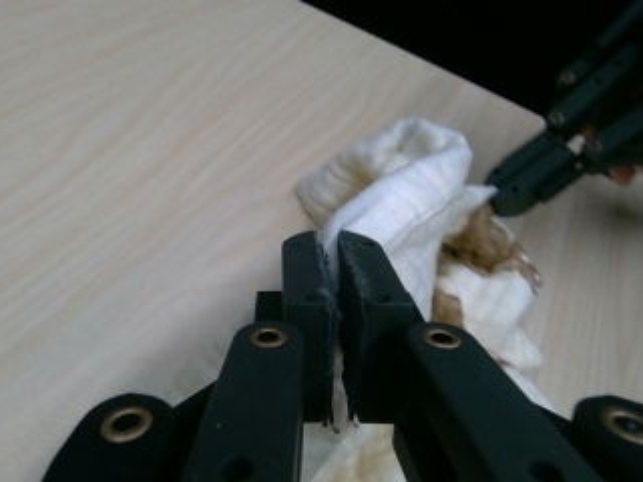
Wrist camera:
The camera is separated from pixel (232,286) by 0.194 m.
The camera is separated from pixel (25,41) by 0.266 m.
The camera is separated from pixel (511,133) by 0.335 m.
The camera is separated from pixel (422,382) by 0.066 m.
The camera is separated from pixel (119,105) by 0.250 m.
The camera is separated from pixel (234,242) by 0.210 m.
